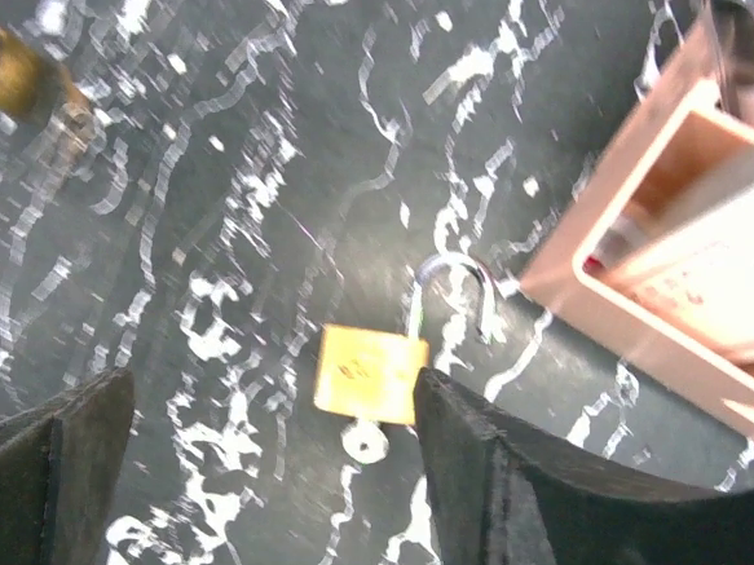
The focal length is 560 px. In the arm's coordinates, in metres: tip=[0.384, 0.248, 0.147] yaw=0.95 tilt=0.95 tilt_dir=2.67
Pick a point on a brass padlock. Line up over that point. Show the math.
Brass padlock: pixel (370, 373)
Where the gripper would land: (330, 365)
Offset right in the image ≈ 0.018 m
Offset up in the image ≈ -0.003 m
Image right, in the arm's axes = (cos(yaw), sin(yaw)) = (cos(0.95), sin(0.95)) = (0.582, 0.813)
Image up, in the arm's axes = (-sin(yaw), cos(yaw)) = (-0.813, 0.582)
Move = offset right × image right + offset up × image up = 0.018 × (0.582, 0.813) + (-0.003) × (-0.813, 0.582) = (0.013, 0.013) m
Goal = tip + move = (0.384, 0.248) + (0.013, 0.013) = (0.397, 0.261) m
Length of the move = √(0.013² + 0.013²) = 0.018 m
Already lined up (within 0.02 m)? 0.018 < 0.02, so yes
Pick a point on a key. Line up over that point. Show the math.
Key: pixel (365, 441)
Where the gripper would land: (330, 365)
Offset right in the image ≈ 0.014 m
Offset up in the image ≈ -0.037 m
Image right, in the arm's axes = (cos(yaw), sin(yaw)) = (cos(0.95), sin(0.95)) = (0.582, 0.813)
Image up, in the arm's axes = (-sin(yaw), cos(yaw)) = (-0.813, 0.582)
Move = offset right × image right + offset up × image up = 0.014 × (0.582, 0.813) + (-0.037) × (-0.813, 0.582) = (0.038, -0.010) m
Goal = tip + move = (0.384, 0.248) + (0.038, -0.010) = (0.422, 0.238) m
Length of the move = √(0.038² + (-0.010)²) = 0.039 m
Already lined up (within 0.02 m)? 0.039 ≥ 0.02, so no
